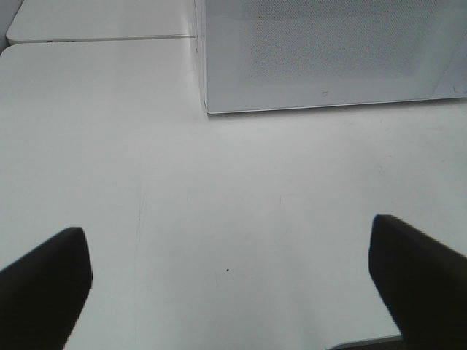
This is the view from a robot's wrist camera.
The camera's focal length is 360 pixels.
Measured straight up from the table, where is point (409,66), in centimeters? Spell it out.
eight centimetres
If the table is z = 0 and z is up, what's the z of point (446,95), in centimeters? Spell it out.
two centimetres
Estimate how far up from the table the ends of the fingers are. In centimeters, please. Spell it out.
twenty-six centimetres
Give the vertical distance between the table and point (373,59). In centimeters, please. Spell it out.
ten centimetres
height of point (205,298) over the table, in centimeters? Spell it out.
zero centimetres
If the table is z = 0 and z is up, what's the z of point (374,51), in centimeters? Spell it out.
eleven centimetres
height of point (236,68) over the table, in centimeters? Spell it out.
ten centimetres
